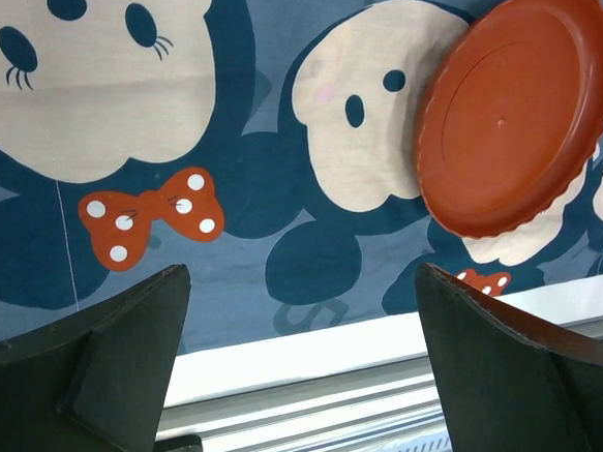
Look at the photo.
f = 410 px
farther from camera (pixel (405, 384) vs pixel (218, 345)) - pixel (405, 384)
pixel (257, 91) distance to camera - 22.4 cm
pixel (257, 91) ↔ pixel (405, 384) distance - 31.5 cm
